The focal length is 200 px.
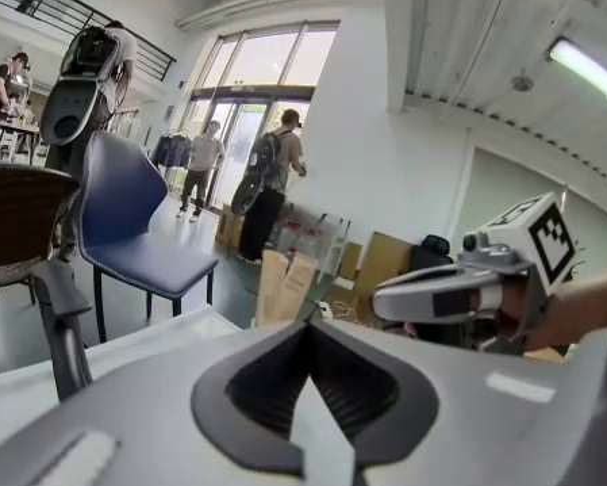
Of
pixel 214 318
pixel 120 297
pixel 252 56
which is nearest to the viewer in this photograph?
pixel 214 318

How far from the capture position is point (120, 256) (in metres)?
0.532

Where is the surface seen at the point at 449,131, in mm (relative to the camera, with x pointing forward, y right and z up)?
(2104, 1929, 1419)

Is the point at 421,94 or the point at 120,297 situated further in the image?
the point at 421,94

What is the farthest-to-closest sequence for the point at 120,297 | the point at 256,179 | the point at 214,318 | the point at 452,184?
the point at 452,184 → the point at 256,179 → the point at 120,297 → the point at 214,318

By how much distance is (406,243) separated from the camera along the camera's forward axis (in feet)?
7.886

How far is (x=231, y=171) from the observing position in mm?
3557

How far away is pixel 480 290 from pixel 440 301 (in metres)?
0.035

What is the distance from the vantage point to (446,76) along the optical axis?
5.048 feet

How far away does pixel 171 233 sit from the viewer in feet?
6.989

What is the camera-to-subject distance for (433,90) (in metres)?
1.868

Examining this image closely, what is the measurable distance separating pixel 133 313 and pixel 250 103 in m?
3.927

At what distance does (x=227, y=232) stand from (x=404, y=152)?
8.120ft

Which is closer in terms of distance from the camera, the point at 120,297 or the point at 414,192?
the point at 120,297

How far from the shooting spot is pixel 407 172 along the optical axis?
234.9 centimetres

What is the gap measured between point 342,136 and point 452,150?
58.54 inches

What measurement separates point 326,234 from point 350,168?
3.339ft

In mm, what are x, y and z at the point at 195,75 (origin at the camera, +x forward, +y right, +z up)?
(3490, -2537, 3827)

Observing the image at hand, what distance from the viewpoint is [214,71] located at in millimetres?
3577

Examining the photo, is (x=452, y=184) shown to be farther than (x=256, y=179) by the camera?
Yes

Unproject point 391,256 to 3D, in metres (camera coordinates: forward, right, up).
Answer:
(2.453, 1.100, -0.182)

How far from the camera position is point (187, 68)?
3.433 meters

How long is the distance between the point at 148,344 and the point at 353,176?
8.799ft
